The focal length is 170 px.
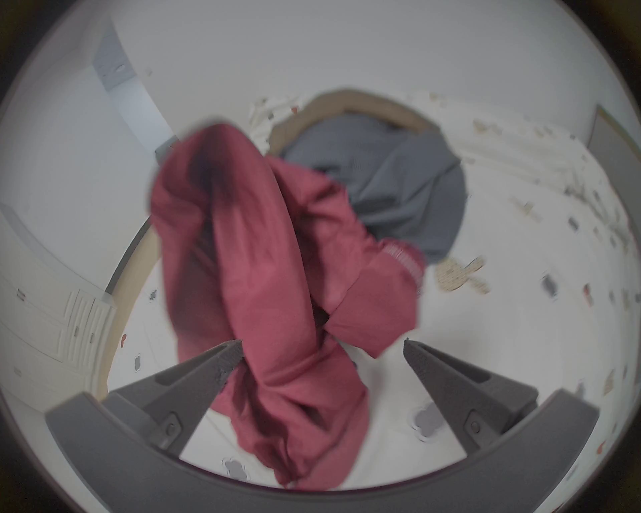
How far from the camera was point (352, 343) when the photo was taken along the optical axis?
6.15 inches

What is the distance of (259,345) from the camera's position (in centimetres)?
12.5

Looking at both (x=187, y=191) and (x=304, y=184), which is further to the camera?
(x=304, y=184)

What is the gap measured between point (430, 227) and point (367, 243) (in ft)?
0.377

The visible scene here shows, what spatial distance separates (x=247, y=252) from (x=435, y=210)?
0.680 ft

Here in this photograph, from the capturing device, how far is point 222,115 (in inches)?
33.27

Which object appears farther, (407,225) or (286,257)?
(407,225)

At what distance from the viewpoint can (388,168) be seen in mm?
159

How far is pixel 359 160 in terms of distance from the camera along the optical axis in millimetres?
166

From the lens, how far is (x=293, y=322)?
0.130m

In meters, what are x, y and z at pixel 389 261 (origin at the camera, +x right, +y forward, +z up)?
(0.053, 0.128, -0.003)

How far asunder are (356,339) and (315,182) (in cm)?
15.2

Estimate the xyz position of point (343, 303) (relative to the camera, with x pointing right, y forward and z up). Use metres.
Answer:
(0.020, 0.146, -0.039)

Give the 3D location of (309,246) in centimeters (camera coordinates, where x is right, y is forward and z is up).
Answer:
(-1.1, 16.7, 1.1)

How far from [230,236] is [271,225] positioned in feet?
0.123

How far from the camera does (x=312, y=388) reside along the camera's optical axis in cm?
12.5

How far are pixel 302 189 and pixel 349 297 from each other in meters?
0.105

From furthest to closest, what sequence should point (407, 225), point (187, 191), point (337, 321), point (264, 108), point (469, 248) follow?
point (264, 108)
point (469, 248)
point (407, 225)
point (337, 321)
point (187, 191)

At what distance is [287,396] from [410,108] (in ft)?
1.425

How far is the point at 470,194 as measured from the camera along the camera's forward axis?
10.33 inches

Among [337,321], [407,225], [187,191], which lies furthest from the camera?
[407,225]

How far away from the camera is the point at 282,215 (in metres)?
0.126

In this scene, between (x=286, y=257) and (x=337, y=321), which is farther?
(x=337, y=321)
